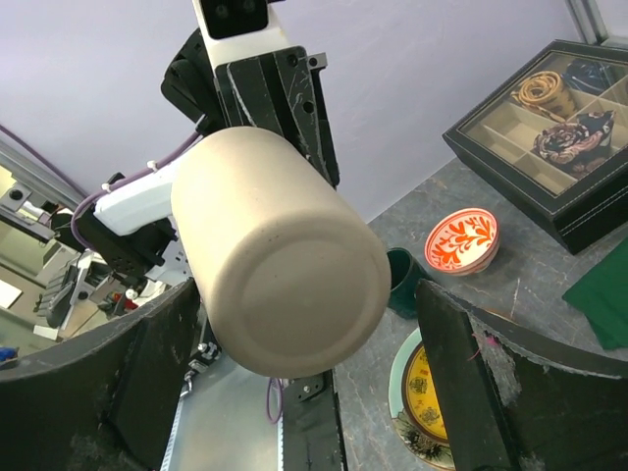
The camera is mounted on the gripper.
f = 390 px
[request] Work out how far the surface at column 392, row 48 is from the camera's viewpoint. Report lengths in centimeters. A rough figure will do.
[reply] 74 centimeters, roughly.
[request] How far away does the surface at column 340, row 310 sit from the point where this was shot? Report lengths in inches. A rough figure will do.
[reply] Roughly 5 inches from the viewpoint.
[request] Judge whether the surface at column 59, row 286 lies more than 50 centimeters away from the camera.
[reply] Yes.
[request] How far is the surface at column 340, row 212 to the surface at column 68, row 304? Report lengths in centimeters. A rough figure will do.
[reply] Just about 90 centimeters.
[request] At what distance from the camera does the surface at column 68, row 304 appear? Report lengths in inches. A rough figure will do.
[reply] It's about 32 inches away.
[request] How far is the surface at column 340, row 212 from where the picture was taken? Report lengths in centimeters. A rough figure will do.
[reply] Approximately 12 centimeters.
